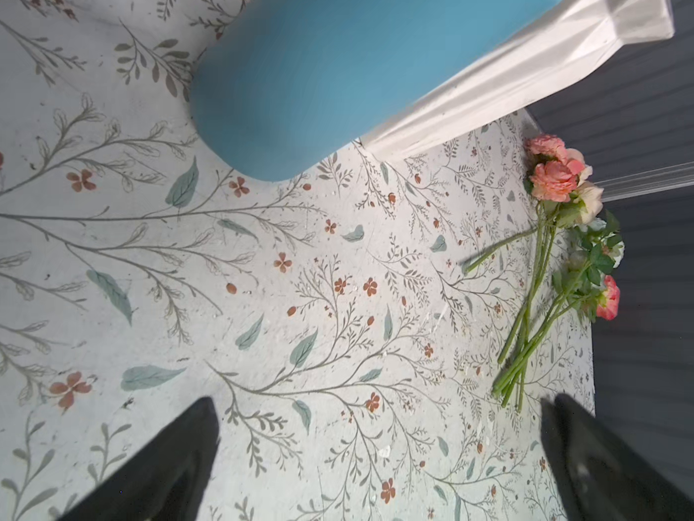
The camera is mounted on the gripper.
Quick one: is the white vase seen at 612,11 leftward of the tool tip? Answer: No.
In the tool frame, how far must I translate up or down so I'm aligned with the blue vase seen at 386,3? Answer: Up by 3.9 in.
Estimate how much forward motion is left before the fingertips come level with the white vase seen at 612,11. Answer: Approximately 6.0 in.
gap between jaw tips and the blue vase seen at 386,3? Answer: Approximately 5.1 in.
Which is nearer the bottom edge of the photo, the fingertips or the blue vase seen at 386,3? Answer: The fingertips.
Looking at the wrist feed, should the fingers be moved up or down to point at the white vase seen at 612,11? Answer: Up.
